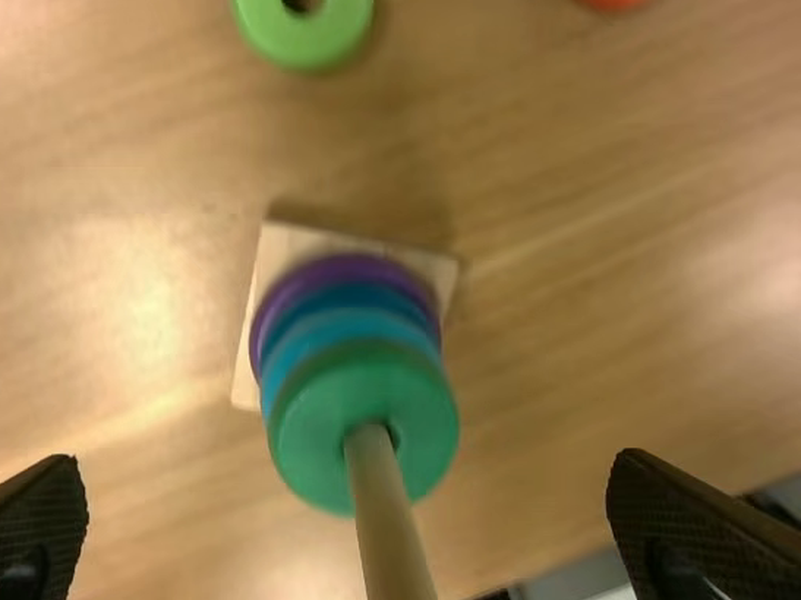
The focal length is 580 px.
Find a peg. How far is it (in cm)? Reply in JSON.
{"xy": [388, 533], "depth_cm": 13.1}
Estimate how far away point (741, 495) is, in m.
0.328
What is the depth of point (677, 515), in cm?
6.7
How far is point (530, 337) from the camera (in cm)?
27.5
